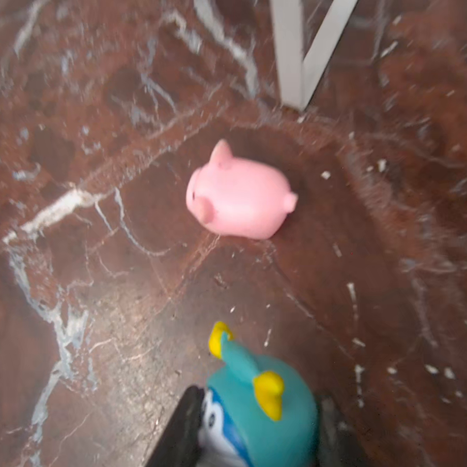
Operator: Were the photo printed and hung upside down on a wall, which of the pink pig or the teal-blue figurine would be seen nearer the ceiling?
Robot: the teal-blue figurine
Operator: Would the pink pig have a smaller row number than the teal-blue figurine in an image array where row 0 is the top?
Robot: yes
Operator: Suppose the lens is sharp at the distance of the pink pig. Is the teal-blue figurine blurry from being in front of the focus or behind the focus?
Robot: in front of the focus
